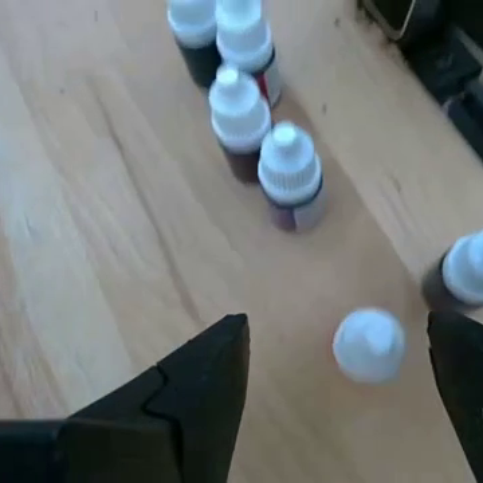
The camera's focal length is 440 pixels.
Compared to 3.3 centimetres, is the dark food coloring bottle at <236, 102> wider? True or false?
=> False.
